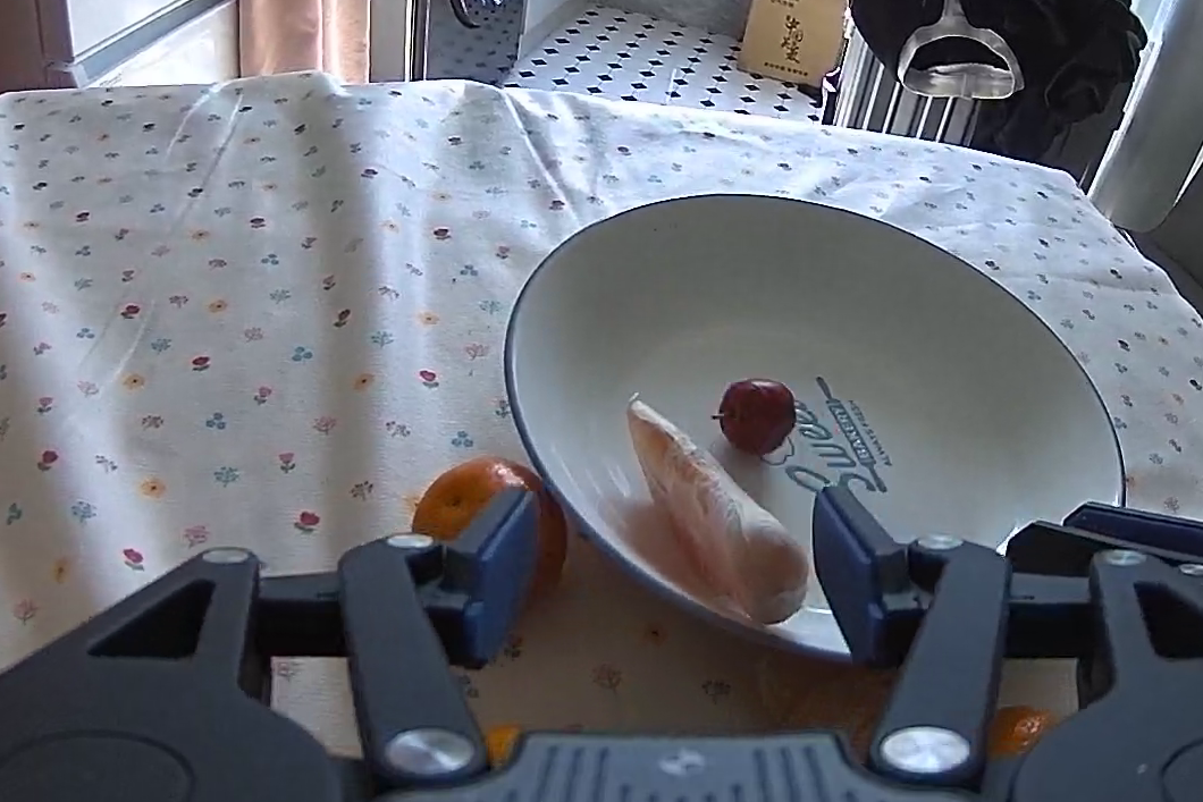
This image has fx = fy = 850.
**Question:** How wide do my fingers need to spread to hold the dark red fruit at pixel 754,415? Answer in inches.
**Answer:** The dark red fruit at pixel 754,415: about 1.0in.

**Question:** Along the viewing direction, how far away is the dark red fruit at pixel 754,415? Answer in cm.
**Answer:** About 26.5cm from the camera.

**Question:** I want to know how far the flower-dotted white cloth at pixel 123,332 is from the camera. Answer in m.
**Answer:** It's about 0.263m away.

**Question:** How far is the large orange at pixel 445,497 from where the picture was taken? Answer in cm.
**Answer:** 20.6cm or so.

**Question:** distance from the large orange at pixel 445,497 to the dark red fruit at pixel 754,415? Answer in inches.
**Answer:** roughly 4.1in

